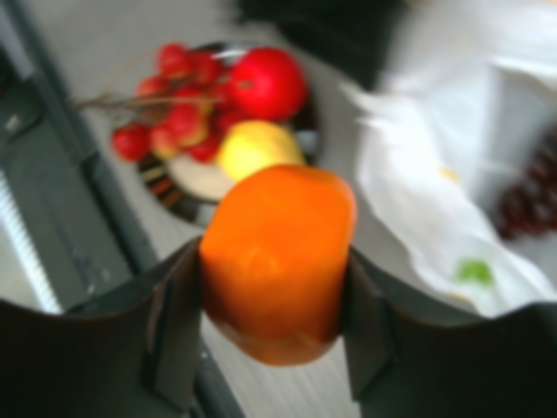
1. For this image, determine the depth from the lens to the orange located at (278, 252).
11.3 centimetres
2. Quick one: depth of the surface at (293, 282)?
11.2 centimetres
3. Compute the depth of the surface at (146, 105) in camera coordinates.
32.7 centimetres
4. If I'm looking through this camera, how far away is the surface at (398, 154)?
22.1 centimetres
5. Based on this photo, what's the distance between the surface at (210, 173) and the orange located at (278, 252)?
30.9 centimetres
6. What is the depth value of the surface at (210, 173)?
40.6 centimetres
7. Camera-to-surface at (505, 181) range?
35.2 centimetres
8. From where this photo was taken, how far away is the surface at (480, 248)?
22.0 centimetres
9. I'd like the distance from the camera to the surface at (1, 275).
44.6 centimetres
